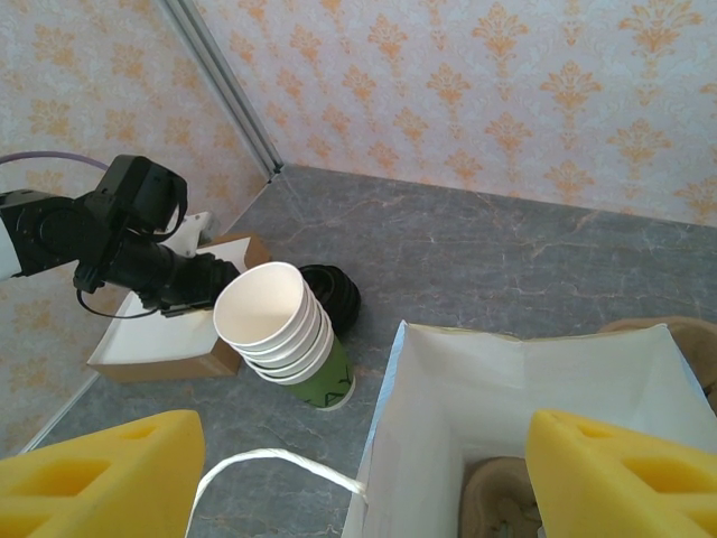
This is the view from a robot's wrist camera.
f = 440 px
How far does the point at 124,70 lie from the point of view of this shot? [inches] About 25.8 in from the camera.
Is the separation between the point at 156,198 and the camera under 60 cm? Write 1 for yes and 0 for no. 1
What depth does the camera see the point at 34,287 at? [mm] Approximately 630 mm.
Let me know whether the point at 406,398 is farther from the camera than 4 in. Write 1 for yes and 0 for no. 1
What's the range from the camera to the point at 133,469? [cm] 6.8 cm or so.
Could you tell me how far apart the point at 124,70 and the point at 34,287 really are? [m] Best guess: 0.348 m.
